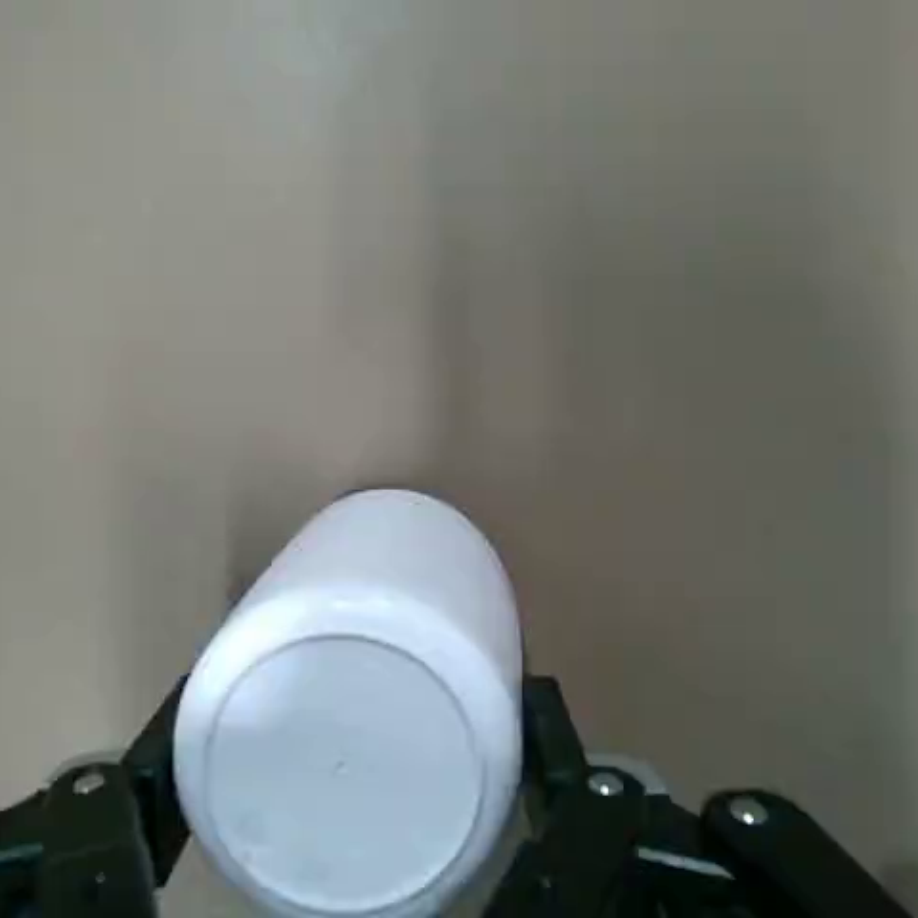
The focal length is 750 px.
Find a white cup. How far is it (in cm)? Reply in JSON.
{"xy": [347, 721], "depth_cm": 12.0}
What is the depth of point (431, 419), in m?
0.213
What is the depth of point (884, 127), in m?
0.210
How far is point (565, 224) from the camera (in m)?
0.213
